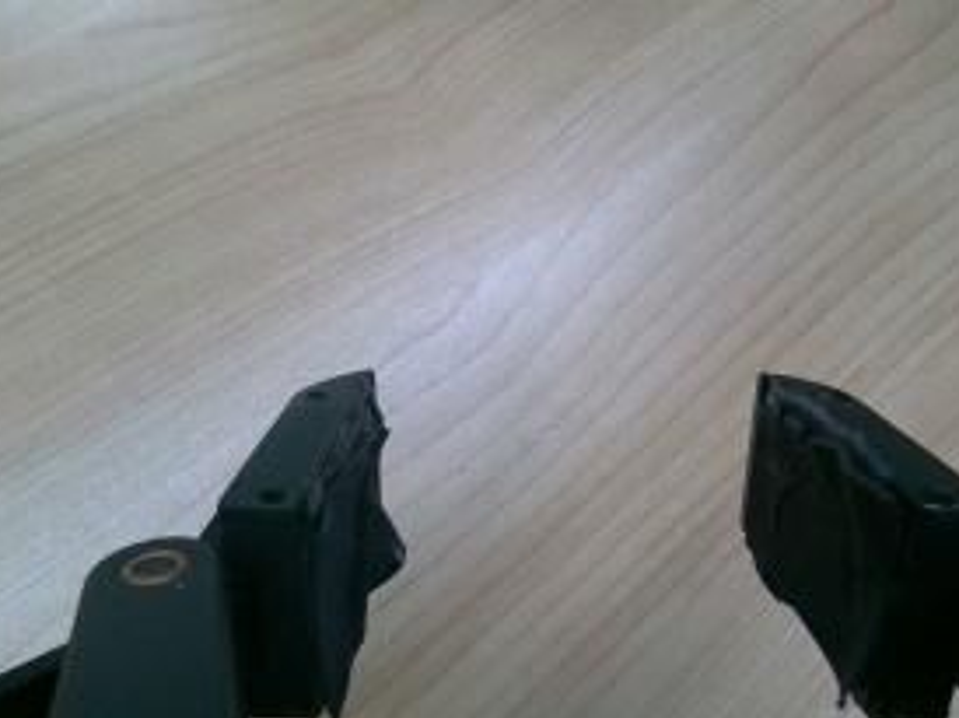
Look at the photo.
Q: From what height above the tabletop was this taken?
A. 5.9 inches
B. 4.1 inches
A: A
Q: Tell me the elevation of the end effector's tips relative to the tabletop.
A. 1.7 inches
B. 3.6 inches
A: A
